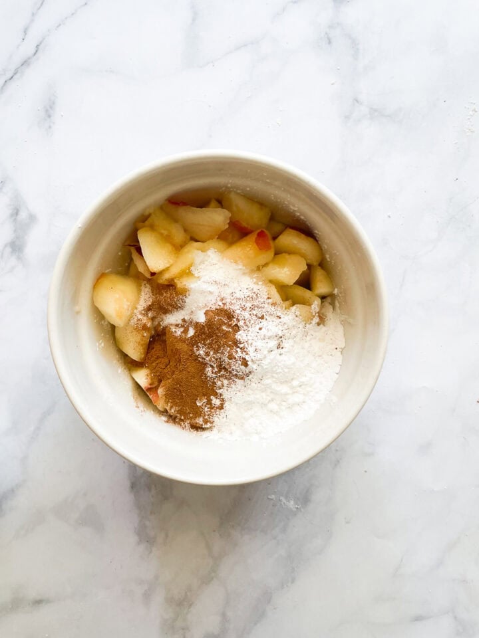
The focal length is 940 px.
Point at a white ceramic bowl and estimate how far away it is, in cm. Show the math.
Pixel: (101, 353)
Edges: (61, 379), (372, 252)
Size in pixels = sqrt((372 - 61)^2 + (379 - 252)^2) = 336 px
Actual size: about 16.7 cm
Depth = focal length * actual size / size in pixels = 940 * 16.7 / 336 = 46.7 cm
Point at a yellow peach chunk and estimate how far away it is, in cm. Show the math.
Pixel: (199, 220)
Edges: (161, 207), (226, 226)
Size in pixels = sqrt((226 - 161)^2 + (226 - 207)^2) = 68 px
Actual size: about 3.4 cm
Depth = focal length * actual size / size in pixels = 940 * 3.4 / 68 = 47.0 cm
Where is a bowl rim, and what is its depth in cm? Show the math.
Pixel: (169, 162)
Edges: (46, 314), (384, 287)
Size in pixels = sqrt((384 - 46)^2 + (314 - 287)^2) = 339 px
Actual size: about 16.3 cm
Depth = focal length * actual size / size in pixels = 940 * 16.3 / 339 = 45.2 cm
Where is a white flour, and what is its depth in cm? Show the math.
Pixel: (269, 351)
Edges: (210, 250), (302, 421)
Size in pixels = sqrt((302 - 210)^2 + (421 - 250)^2) = 194 px
Actual size: about 9.7 cm
Depth = focal length * actual size / size in pixels = 940 * 9.7 / 194 = 47.0 cm
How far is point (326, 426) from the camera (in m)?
0.466
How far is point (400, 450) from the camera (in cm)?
53.1
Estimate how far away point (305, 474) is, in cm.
53.2
